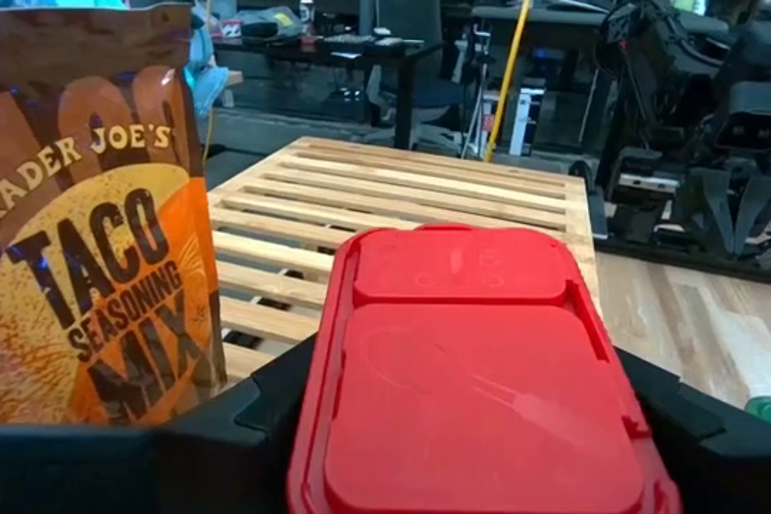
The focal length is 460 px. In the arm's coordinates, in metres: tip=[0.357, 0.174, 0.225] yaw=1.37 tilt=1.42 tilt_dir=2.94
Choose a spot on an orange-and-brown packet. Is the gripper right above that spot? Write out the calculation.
Orange-and-brown packet: at (69, 227)
Going straight down, the gripper lands at: (421, 495)
Gap right in the image ≈ -0.080 m
Gap up in the image ≈ 0.000 m
Image right, in the arm's axes = (cos(yaw), sin(yaw)) = (cos(1.37), sin(1.37)) = (0.199, 0.980)
Image up, in the arm's axes = (-sin(yaw), cos(yaw)) = (-0.980, 0.199)
Move = gap right × image right + gap up × image up = -0.080 × (0.199, 0.980) + 0.000 × (-0.980, 0.199) = (-0.016, -0.078) m
New position = tip + move = (0.357, 0.174) + (-0.016, -0.078) = (0.341, 0.096) m
Distance to move = √((-0.016)² + (-0.078)²) = 0.080 m
Lined up (within 0.02 m)? 0.080 ≥ 0.02, so no
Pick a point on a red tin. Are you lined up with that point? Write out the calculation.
Red tin: at (483, 379)
Going straight down, the gripper lands at: (421, 495)
Gap right in the image ≈ 0.002 m
Gap up in the image ≈ -0.038 m, ignoring height (the point only appears above the landing spot because of the viewpoint)
Image right, in the arm's axes = (cos(yaw), sin(yaw)) = (cos(1.37), sin(1.37)) = (0.199, 0.980)
Image up, in the arm's axes = (-sin(yaw), cos(yaw)) = (-0.980, 0.199)
Move = gap right × image right + gap up × image up = 0.002 × (0.199, 0.980) + (-0.038) × (-0.980, 0.199) = (0.038, -0.006) m
New position = tip + move = (0.357, 0.174) + (0.038, -0.006) = (0.395, 0.168) m
Distance to move = √(0.038² + (-0.006)²) = 0.038 m
Lined up (within 0.02 m)? 0.038 ≥ 0.02, so no
